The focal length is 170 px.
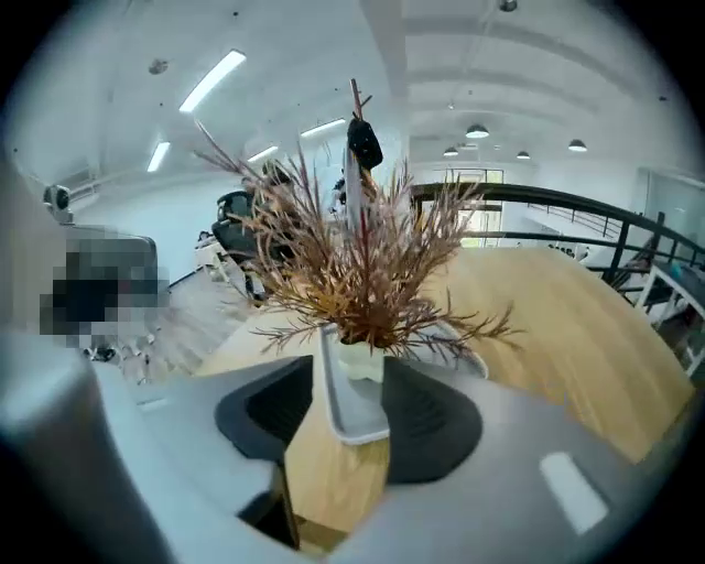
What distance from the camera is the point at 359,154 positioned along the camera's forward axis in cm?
81.6

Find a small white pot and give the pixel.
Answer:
[360,360]

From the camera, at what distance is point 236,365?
0.962 feet
